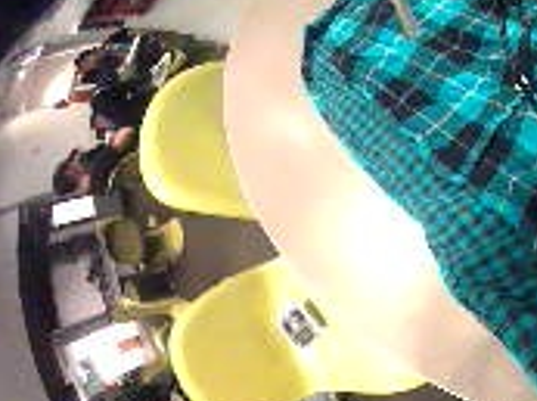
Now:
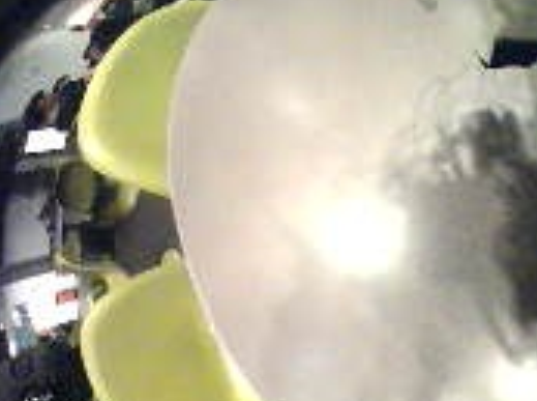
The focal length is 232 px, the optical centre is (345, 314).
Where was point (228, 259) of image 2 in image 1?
[300, 224]
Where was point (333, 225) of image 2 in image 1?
[349, 187]
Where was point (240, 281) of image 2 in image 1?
[309, 232]
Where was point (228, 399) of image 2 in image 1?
[301, 381]
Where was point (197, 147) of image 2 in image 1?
[265, 171]
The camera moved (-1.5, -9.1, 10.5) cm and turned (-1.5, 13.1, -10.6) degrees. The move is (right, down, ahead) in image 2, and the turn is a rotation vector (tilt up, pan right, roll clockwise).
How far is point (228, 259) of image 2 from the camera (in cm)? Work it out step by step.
In image 1: (300, 224)
Lens distortion: too large to triangulate
Depth ≈ 13.8 cm
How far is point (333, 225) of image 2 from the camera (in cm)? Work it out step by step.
In image 1: (349, 187)
Lens distortion: too large to triangulate
Depth ≈ 10.4 cm
